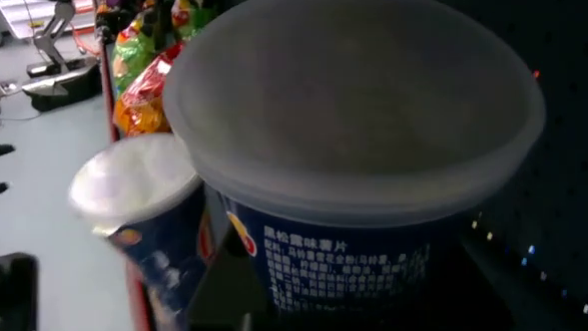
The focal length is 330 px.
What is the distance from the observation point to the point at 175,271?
0.181m

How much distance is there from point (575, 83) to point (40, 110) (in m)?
3.300

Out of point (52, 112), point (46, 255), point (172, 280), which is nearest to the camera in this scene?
point (172, 280)

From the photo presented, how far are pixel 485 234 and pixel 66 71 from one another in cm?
331.8

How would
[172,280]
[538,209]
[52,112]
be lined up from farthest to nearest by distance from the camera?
1. [52,112]
2. [538,209]
3. [172,280]

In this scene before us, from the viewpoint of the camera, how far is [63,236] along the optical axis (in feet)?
5.359

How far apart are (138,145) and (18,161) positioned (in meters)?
2.577

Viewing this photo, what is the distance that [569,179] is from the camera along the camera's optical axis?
24.1 centimetres

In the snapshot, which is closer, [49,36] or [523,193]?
[523,193]

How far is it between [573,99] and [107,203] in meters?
0.299

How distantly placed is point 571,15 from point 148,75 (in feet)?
1.861

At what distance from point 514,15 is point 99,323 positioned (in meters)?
1.580

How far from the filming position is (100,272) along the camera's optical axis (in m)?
1.458

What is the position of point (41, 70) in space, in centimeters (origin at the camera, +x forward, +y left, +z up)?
(274.4, 210.2, 78.9)

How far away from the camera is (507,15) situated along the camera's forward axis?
24.1cm

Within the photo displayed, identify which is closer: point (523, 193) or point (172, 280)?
point (172, 280)

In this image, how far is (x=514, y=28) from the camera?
0.783 ft

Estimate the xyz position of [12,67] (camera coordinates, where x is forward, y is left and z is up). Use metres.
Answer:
(2.976, 2.535, 0.880)

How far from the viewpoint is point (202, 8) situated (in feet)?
2.485

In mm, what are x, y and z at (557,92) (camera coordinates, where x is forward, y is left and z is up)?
(229, -188, 52)

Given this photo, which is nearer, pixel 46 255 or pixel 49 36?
pixel 46 255

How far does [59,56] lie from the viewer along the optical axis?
277.3cm

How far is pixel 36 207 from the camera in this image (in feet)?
5.905
